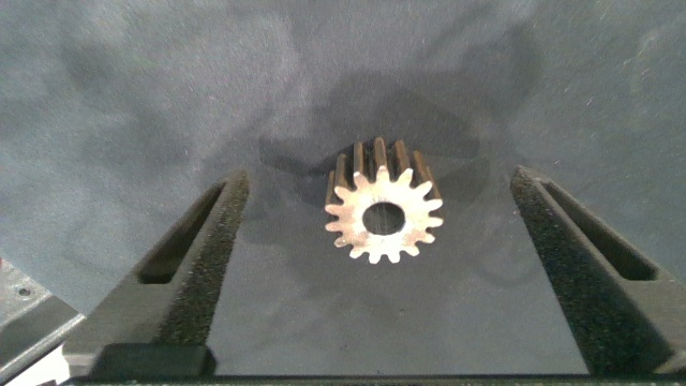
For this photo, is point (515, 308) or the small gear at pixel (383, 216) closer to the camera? the small gear at pixel (383, 216)
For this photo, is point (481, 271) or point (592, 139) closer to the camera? point (592, 139)
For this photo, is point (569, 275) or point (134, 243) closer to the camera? point (569, 275)
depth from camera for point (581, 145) ~13.7 centimetres
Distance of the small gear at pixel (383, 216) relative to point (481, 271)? ~7.4 centimetres
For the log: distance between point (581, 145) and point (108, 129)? ~18.7 centimetres
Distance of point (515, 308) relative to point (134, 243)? ~19.7 centimetres
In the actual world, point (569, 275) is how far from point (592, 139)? ~7.1 centimetres
